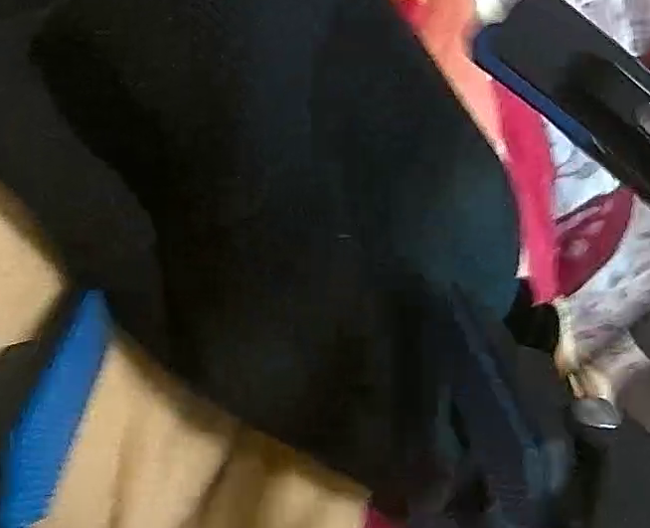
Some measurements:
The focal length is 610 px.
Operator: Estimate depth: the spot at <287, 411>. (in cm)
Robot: It's roughly 14.1 centimeters from the lens.
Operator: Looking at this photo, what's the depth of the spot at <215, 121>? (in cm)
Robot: About 10.8 centimeters from the camera.
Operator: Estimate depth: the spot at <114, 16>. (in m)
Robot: Around 0.097 meters.
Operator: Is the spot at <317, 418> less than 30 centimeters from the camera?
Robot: yes
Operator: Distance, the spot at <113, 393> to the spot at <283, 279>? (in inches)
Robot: ~1.8 inches
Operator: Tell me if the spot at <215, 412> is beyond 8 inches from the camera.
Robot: no
